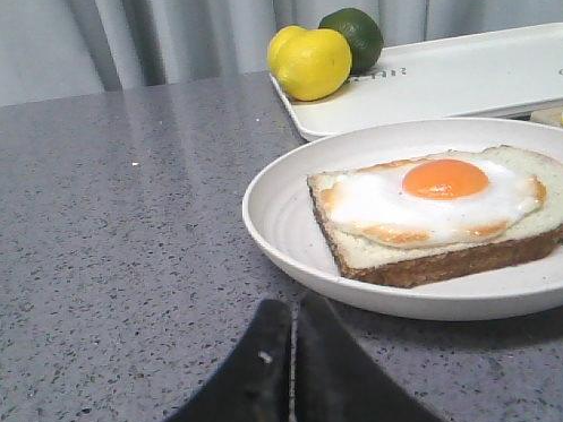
At what distance from the camera does the round white plate near <289, 224> appear in m?

roughly 0.306 m

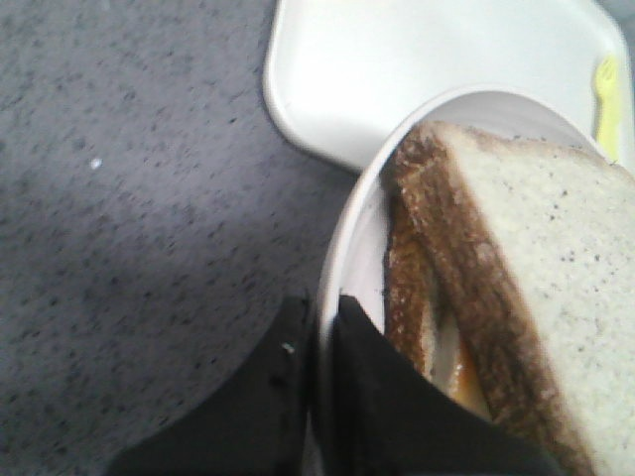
At what distance from the camera does point <327, 325> appear in m?

roughly 0.103 m

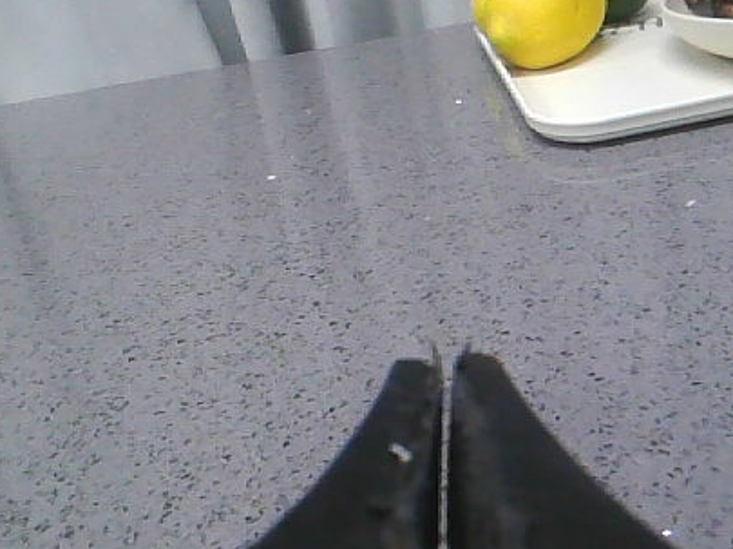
At what distance from the camera does the grey counter near <223, 269> appear in m?

roughly 0.371 m

